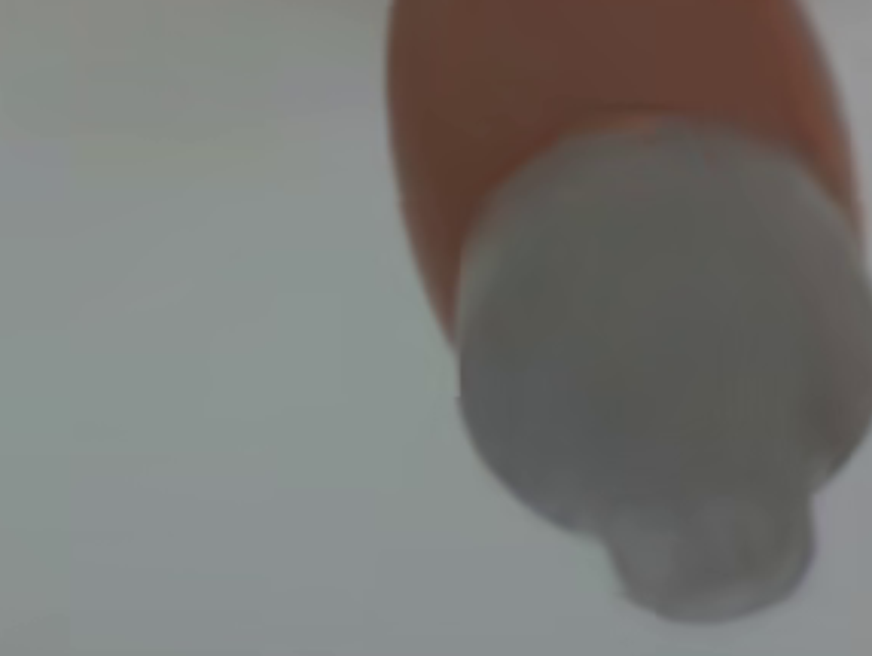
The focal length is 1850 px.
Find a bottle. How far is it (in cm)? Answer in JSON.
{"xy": [620, 135], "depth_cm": 12.7}
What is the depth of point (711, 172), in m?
0.12
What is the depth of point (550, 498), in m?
0.13
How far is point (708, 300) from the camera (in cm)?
12.0
